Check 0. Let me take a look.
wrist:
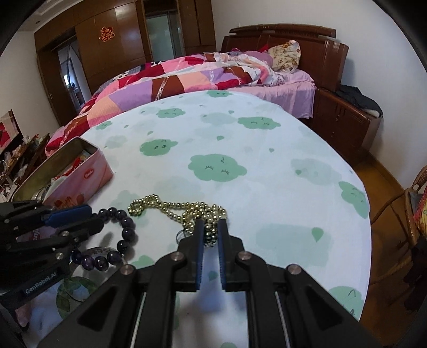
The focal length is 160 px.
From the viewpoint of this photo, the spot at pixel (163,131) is 27 centimetres away.
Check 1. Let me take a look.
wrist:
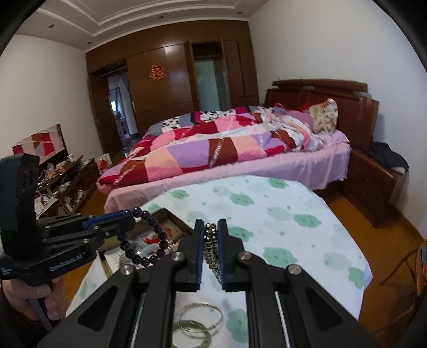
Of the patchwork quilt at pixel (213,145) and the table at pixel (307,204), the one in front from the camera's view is the table.
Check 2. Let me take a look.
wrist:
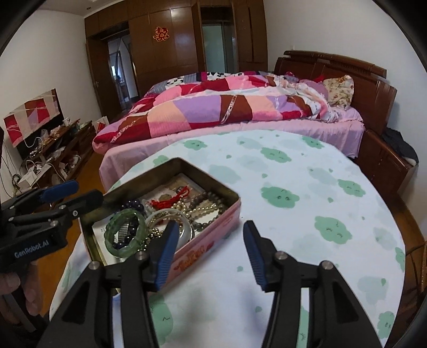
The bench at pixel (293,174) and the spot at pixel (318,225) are 12 centimetres apart.
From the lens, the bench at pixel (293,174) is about 29 centimetres away.
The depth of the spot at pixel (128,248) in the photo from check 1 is 17 centimetres.
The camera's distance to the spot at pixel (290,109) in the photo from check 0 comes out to 99 centimetres.
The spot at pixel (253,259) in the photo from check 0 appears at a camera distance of 7 centimetres.
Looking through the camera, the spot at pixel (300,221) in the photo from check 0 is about 13 centimetres away.
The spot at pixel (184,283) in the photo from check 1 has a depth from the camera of 7 centimetres.
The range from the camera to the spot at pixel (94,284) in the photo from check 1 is 23 centimetres.
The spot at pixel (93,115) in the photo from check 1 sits 254 centimetres from the camera.
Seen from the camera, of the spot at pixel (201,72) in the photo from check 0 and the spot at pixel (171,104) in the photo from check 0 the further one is the spot at pixel (201,72) in the photo from check 0.
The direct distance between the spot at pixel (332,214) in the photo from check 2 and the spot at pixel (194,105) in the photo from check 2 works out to 80 centimetres.
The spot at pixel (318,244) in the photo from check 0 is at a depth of 11 centimetres.
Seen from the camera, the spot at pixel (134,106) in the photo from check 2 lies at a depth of 118 centimetres.
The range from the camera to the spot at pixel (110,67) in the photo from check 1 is 243 centimetres.
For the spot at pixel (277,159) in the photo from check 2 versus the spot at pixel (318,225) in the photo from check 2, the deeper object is the spot at pixel (277,159) in the photo from check 2.
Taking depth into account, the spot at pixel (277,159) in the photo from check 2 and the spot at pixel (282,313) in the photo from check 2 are 32 centimetres apart.
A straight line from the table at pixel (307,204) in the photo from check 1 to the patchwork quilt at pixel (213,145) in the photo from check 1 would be 73 centimetres long.
